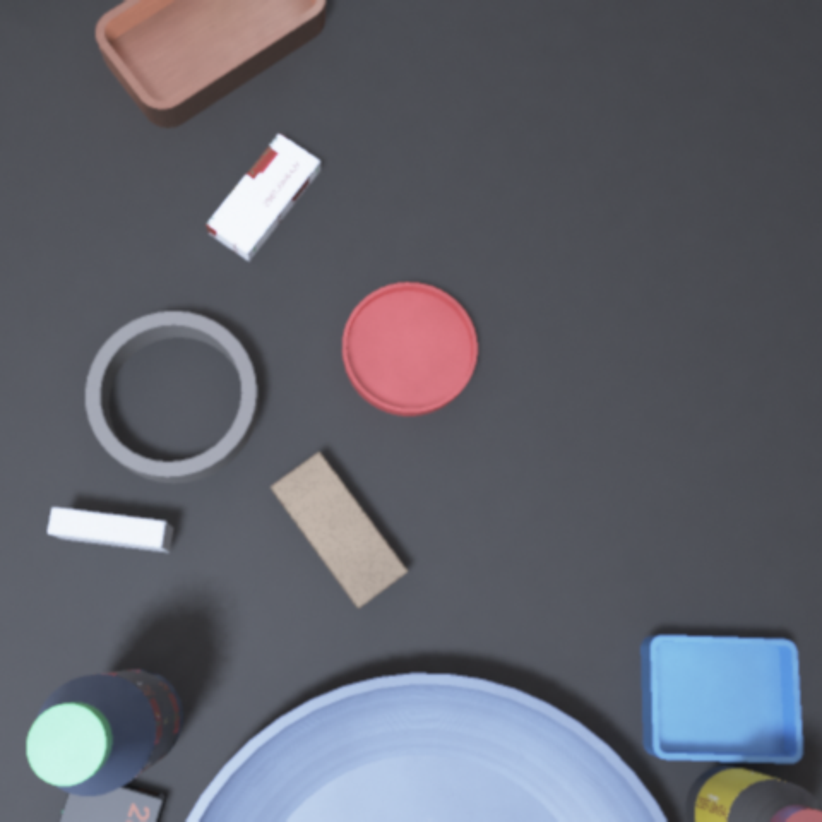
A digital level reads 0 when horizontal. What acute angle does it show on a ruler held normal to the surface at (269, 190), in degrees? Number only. 90
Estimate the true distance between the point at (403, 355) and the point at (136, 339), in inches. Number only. 6
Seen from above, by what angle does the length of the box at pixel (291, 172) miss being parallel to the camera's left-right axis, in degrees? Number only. 55
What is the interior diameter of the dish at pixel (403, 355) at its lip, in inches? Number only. 3
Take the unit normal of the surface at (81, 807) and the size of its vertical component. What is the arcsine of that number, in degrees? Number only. 90
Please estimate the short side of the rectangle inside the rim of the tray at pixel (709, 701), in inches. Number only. 2
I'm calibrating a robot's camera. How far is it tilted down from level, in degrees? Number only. 77
